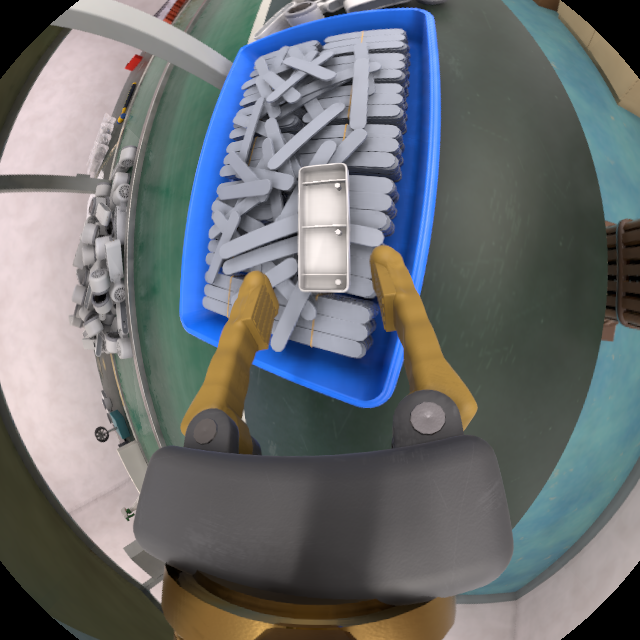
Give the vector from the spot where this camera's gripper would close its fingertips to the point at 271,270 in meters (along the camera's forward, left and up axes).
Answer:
(0.087, 0.046, 0.025)

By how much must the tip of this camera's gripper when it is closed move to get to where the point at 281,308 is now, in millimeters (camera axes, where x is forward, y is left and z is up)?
(107, 40, -10)

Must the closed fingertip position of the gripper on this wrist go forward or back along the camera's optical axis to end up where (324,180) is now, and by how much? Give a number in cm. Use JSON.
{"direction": "forward", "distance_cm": 4.4}

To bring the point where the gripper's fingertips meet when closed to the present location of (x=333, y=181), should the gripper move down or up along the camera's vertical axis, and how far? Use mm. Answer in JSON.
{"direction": "up", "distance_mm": 93}

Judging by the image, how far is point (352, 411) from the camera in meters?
0.271

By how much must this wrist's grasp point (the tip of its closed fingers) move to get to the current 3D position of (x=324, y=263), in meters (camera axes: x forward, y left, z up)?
(0.063, -0.003, 0.025)

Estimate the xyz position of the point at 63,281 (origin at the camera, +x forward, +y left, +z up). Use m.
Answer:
(1.656, 3.026, 0.454)

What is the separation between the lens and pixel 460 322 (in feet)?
0.674

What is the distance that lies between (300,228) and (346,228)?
0.038 meters

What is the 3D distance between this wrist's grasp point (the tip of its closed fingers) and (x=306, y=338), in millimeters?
108

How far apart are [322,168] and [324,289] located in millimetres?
105

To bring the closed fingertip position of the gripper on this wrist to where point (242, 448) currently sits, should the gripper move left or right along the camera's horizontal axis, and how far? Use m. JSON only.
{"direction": "left", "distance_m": 0.026}

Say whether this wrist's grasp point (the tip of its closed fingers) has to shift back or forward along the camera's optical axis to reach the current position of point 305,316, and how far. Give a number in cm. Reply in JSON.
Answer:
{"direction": "forward", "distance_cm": 8.3}

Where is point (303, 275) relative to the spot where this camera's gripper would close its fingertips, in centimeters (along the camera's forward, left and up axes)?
(6.7, 1.5, 1.6)

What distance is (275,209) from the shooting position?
21.8 centimetres

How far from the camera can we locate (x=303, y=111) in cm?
20.4

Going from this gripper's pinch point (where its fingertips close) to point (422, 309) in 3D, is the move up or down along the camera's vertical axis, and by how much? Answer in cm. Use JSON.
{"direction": "down", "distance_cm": 1.8}

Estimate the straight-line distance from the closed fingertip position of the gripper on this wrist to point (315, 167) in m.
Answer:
0.113

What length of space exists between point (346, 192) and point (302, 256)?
6.4 centimetres

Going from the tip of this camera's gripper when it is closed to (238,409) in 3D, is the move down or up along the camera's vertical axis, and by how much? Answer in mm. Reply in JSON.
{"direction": "down", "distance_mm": 56}
